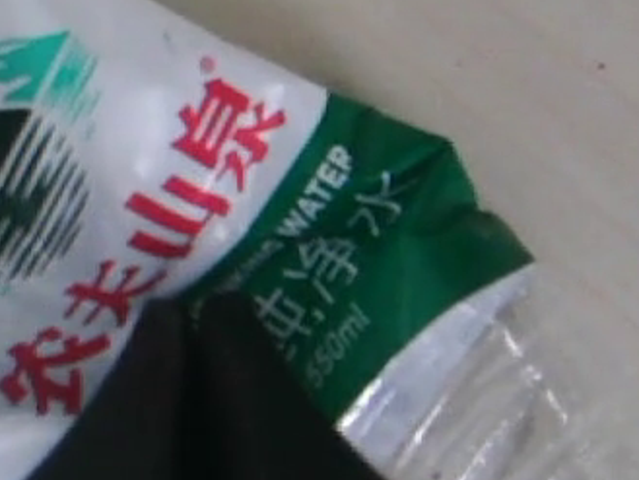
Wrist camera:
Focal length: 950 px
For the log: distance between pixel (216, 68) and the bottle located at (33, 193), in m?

0.024 m

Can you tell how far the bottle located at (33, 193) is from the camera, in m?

0.100 m

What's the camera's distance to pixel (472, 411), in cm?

12.4 cm

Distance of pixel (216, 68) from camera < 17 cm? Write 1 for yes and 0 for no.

1

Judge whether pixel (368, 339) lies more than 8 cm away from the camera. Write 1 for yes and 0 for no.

1

